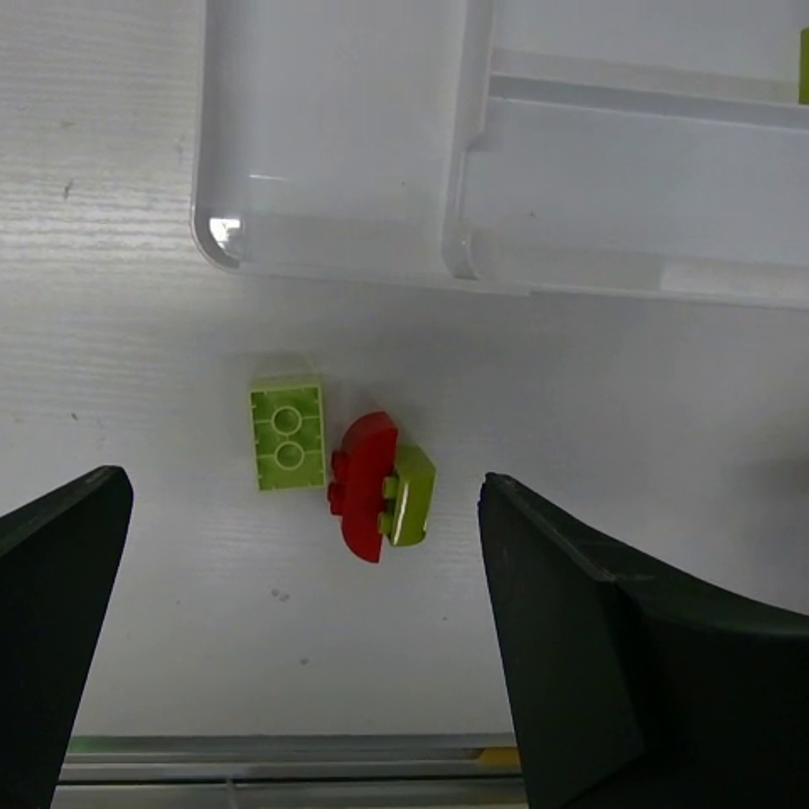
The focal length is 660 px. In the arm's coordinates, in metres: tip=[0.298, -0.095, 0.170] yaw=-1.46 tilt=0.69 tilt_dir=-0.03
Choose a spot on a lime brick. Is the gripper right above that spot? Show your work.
Lime brick: at (287, 432)
Spot straight below the gripper: (272, 384)
Gap right in the image ≈ 0.006 m
Gap up in the image ≈ -0.021 m
Image right, in the arm's axes = (cos(yaw), sin(yaw)) = (cos(-1.46), sin(-1.46)) = (0.111, -0.994)
Image up, in the arm's axes = (-sin(yaw), cos(yaw)) = (0.994, 0.111)
Move = gap right · image right + gap up · image up = 0.006 · (0.111, -0.994) + (-0.021) · (0.994, 0.111) = (-0.020, -0.008) m
Target = tip + move = (0.298, -0.095) + (-0.020, -0.008) = (0.278, -0.103) m
Distance to move = √((-0.020)² + (-0.008)²) = 0.022 m
Lined up (within 0.02 m)? 0.022 ≥ 0.02, so no
